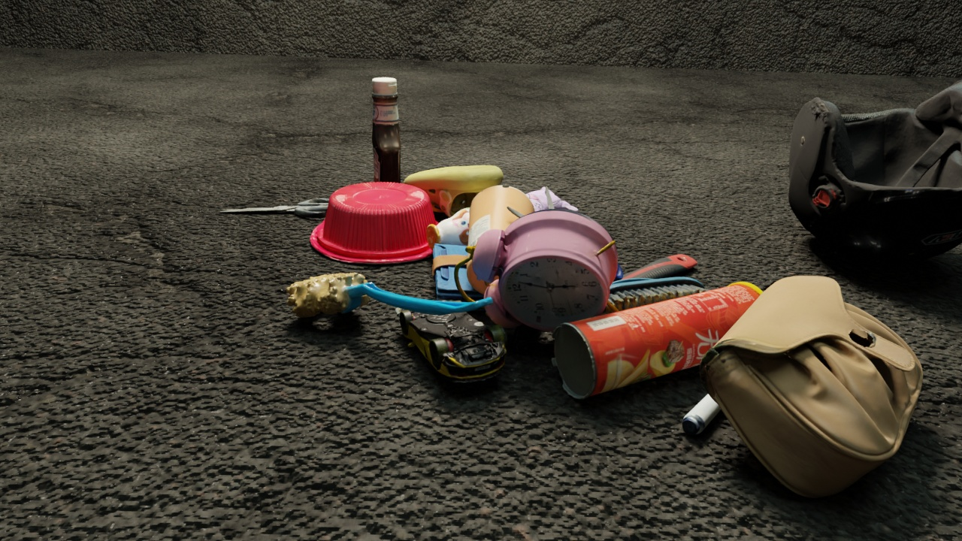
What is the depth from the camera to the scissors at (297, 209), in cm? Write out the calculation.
Edges: (222, 210), (326, 210)
Physical span across the line of sight ≈ 15.8 cm
Apparent span = 326 - 222 = 104 px
Focal length ≈ 690 px
Distance = focal length · physical span / apparent span = 690 · 15.8 / 104 = 104.8 cm
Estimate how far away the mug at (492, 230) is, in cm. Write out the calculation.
Edges: (521, 190), (468, 279)
Physical span across the line of sight ≈ 11.5 cm
Apparent span = √((521 - 468)² + (279 - 190)²) = 104 px
Distance = focal length · physical span / apparent span = 690 · 11.5 / 104 = 76.3 cm
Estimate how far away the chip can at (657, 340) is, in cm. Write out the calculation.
Edges: (553, 343), (762, 291)
Physical span across the line of sight ≈ 20.3 cm
Apparent span = √((762 - 553)² + (343 - 291)²) = 215 px
Distance = focal length · physical span / apparent span = 690 · 20.3 / 215 = 65.1 cm
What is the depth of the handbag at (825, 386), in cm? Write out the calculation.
Edges: (743, 313), (890, 458)
Physical span across the line of sight ≈ 16.7 cm
Apparent span = √((890 - 743)² + (458 - 313)²) = 206 px
Distance = focal length · physical span / apparent span = 690 · 16.7 / 206 = 55.9 cm
